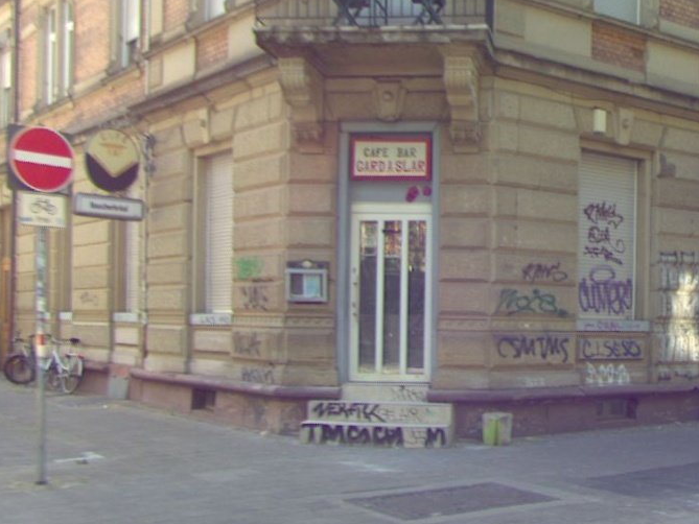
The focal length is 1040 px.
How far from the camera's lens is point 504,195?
12.8 metres

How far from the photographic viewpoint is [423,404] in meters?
12.5

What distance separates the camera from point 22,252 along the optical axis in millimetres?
23739

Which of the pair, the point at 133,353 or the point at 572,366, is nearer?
the point at 572,366

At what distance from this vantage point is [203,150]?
51.7 ft

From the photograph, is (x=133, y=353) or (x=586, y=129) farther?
(x=133, y=353)

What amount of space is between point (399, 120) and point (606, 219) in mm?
3301

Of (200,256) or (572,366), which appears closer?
(572,366)

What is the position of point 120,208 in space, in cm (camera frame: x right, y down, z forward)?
(-340, -76, 1667)

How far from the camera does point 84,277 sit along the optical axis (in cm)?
2016

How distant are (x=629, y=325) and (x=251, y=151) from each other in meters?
5.60

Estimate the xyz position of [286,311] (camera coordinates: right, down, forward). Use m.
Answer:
(-0.75, 0.61, 13.33)

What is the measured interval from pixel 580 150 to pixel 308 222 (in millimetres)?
3689

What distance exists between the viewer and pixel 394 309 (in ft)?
44.1

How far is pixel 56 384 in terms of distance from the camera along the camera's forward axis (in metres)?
21.3

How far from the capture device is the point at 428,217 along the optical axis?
13275mm

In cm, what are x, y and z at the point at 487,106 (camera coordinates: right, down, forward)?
(172, -184, 1281)

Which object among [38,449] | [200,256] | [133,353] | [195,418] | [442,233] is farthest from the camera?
[133,353]

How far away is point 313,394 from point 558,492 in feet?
15.4

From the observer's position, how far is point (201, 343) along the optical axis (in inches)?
615

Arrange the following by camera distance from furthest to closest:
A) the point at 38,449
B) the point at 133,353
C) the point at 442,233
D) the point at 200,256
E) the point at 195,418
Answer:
the point at 133,353 → the point at 200,256 → the point at 195,418 → the point at 442,233 → the point at 38,449

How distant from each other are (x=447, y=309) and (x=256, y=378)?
2.75 m

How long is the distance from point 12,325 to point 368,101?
536 inches
